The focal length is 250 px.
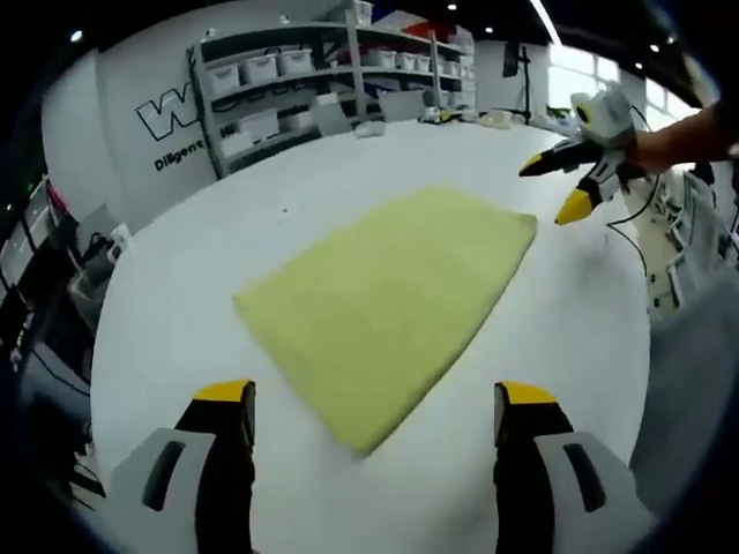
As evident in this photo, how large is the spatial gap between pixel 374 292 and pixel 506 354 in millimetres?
137

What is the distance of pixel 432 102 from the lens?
9.910ft

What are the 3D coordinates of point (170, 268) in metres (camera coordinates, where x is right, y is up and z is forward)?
(-0.377, 0.015, 0.337)

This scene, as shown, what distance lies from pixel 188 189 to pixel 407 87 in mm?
3496

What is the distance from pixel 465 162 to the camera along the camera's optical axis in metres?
0.548

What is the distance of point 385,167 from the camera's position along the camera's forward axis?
1.769 ft

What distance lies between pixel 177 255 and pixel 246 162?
7.072 feet

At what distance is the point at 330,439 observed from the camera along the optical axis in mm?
144

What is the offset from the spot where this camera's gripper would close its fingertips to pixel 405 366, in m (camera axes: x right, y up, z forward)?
(0.027, -0.020, 0.058)

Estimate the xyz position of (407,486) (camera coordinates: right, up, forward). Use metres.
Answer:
(0.021, -0.136, 0.114)

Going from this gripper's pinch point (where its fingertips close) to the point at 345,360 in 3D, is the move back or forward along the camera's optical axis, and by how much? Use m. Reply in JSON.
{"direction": "forward", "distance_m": 0.065}

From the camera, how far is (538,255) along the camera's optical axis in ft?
0.863

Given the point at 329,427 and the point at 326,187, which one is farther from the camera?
the point at 326,187

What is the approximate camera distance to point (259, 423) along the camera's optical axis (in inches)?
6.03

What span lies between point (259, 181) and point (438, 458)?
0.722 metres

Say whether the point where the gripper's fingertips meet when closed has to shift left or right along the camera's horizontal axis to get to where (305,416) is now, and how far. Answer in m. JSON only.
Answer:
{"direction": "left", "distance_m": 0.049}

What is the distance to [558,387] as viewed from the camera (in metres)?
0.144

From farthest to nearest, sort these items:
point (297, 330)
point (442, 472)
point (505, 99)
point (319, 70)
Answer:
point (505, 99) > point (319, 70) > point (297, 330) > point (442, 472)

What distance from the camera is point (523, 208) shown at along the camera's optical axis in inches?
13.92

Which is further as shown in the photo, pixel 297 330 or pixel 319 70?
pixel 319 70

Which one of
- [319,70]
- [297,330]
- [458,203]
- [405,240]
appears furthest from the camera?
[319,70]

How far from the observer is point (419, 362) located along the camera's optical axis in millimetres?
183

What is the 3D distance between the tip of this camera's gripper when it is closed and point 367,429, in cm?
6.1

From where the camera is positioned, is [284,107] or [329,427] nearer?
[329,427]

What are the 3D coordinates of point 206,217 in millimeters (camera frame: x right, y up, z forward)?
(-410, 144, 484)

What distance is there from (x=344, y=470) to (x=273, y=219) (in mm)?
391

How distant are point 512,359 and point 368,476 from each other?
0.143 m
